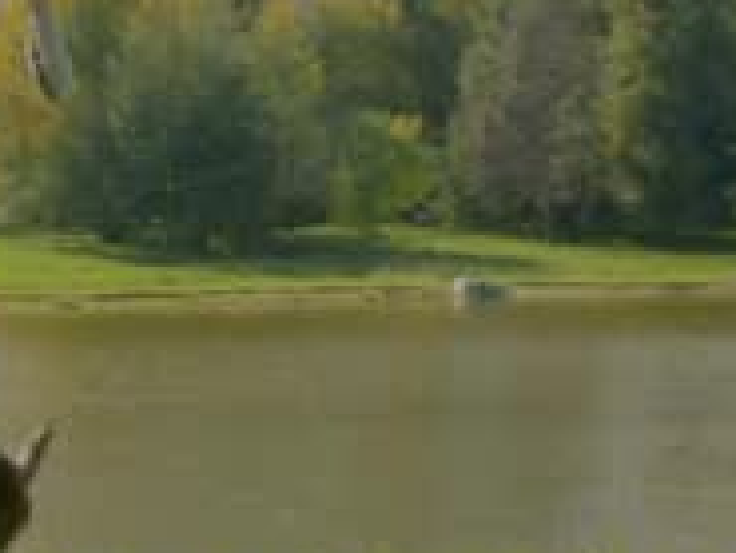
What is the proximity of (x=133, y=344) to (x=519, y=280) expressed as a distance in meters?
17.8

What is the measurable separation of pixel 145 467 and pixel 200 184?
123 feet

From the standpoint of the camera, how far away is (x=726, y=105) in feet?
225

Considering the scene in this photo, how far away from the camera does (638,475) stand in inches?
872

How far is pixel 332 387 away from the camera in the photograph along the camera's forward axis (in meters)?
32.5

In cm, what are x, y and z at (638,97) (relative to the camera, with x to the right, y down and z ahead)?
(707, -471, 6795)

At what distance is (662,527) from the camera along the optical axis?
60.7 feet

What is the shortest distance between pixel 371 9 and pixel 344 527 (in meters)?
58.4

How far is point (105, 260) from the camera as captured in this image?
195 feet

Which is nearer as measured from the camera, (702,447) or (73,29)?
(702,447)

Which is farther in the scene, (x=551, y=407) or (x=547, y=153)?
(x=547, y=153)

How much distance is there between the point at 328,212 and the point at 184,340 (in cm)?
2248

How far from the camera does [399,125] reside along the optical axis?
67613 millimetres

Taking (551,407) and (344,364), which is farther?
(344,364)

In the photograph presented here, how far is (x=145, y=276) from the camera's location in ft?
187

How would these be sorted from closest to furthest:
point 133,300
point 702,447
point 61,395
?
1. point 702,447
2. point 61,395
3. point 133,300

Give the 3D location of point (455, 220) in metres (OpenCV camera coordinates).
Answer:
(2.37, -1.52, 70.21)

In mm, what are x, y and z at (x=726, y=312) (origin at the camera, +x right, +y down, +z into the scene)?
(6844, 668, 50120)

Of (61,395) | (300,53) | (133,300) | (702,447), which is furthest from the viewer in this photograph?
(300,53)

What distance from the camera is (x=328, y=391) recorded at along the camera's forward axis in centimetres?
3190

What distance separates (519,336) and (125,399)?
13.1 m

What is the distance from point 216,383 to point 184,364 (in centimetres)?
370

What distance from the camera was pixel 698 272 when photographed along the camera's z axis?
6077 cm
